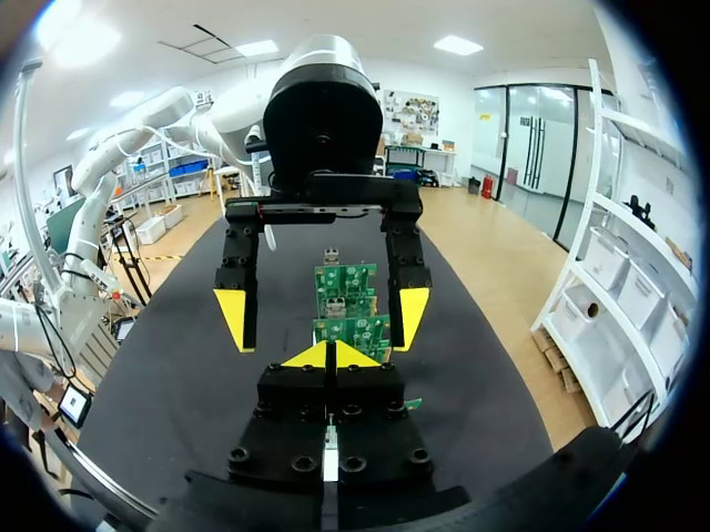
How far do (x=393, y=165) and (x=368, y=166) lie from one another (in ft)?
13.56

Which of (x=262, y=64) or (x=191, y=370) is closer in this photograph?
(x=191, y=370)

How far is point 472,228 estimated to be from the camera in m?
2.48

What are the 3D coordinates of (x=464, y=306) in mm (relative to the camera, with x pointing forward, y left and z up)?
(382, -226, -87)

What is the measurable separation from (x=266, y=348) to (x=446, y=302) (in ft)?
1.05

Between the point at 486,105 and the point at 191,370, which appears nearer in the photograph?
the point at 191,370

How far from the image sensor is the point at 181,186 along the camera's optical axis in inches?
155.23

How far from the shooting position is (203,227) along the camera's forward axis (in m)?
2.62

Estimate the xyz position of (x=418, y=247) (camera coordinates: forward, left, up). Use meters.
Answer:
(0.144, -0.049, 0.007)

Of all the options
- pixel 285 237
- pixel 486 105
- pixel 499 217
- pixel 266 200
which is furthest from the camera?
pixel 486 105

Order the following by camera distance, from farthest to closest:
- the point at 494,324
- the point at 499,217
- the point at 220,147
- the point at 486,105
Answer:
the point at 486,105
the point at 499,217
the point at 494,324
the point at 220,147

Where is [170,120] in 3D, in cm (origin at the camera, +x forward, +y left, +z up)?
(39.3, 42.8, 35.0)

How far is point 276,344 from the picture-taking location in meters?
0.33

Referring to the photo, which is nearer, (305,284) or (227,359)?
(227,359)

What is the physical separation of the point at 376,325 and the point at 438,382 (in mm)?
168

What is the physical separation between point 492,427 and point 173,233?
3402 millimetres

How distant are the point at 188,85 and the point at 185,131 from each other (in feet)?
16.04

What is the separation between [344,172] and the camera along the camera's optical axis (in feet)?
0.49

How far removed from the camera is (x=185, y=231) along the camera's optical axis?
8.411ft

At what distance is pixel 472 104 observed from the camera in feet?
11.59

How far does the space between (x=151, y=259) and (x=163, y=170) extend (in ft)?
9.97

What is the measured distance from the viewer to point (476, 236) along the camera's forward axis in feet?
7.55

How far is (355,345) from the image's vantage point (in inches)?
7.81
